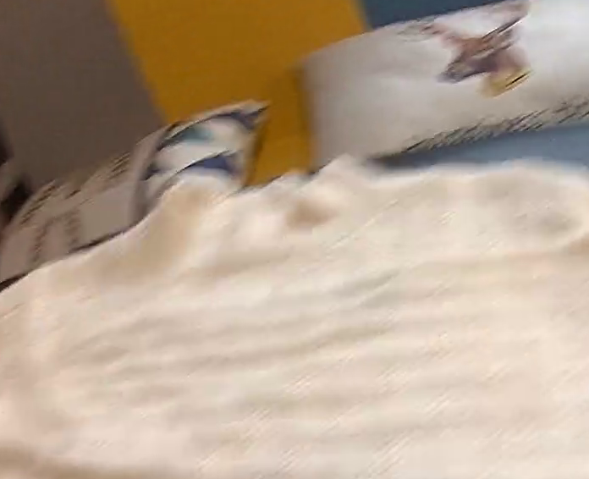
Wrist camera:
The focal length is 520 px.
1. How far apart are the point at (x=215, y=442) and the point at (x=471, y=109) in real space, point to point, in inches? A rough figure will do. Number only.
20
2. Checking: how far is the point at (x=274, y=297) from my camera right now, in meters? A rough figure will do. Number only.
0.24
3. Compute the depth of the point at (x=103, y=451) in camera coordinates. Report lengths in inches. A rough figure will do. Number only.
8
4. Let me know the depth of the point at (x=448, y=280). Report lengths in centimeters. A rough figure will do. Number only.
21
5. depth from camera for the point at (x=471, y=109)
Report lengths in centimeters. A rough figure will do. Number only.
57
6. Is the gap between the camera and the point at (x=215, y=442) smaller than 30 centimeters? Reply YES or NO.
YES.
